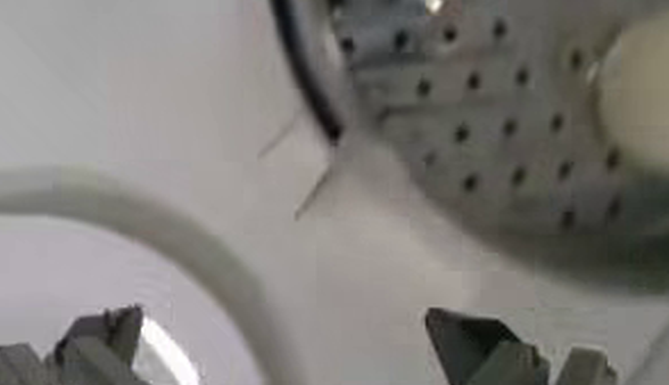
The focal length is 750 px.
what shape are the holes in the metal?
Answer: small and round
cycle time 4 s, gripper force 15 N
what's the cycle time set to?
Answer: The cycle time is 4 s.
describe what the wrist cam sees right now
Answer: A blurry close view of a pale surface with a perforated grey metal piece at the upper right and part of a white round item with a greenish-grey rim at the lower left. A pale cream lump sits at the right edge of the metal. Two dark gripper fingers poke in along the bottom.
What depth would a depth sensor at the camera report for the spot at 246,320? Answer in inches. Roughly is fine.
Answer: About 19 inches.
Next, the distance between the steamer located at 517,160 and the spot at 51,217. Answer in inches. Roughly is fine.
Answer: About 10 inches.
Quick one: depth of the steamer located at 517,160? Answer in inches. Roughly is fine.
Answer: About 14 inches.
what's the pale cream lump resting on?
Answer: the perforated metal piece
